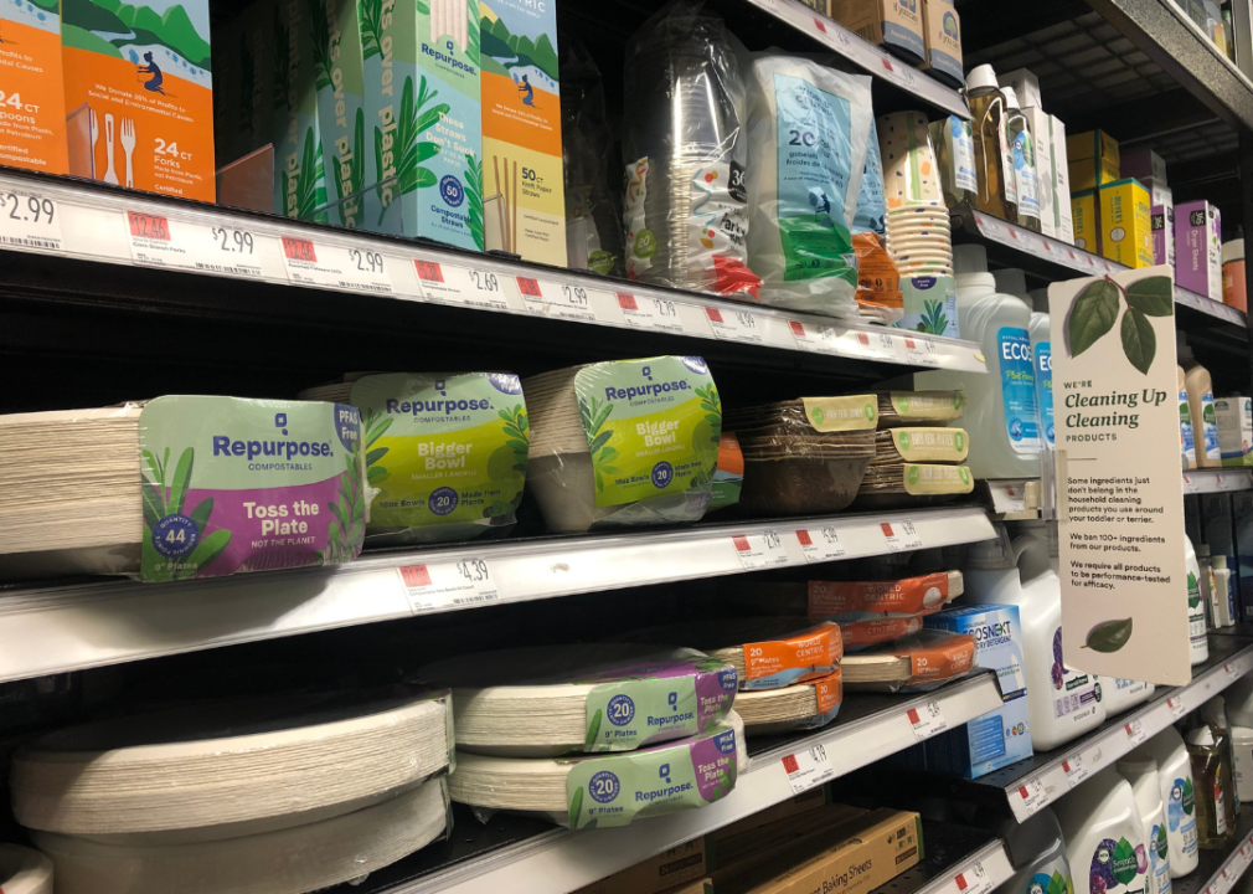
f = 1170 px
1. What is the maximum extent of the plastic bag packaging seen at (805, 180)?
9.2 in
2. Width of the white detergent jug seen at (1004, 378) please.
5.4 in
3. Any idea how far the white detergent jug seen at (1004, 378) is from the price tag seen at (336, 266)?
33.3 in
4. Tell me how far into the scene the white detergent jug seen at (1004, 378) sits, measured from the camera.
52.3 in
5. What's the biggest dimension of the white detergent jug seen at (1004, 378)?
10.6 in
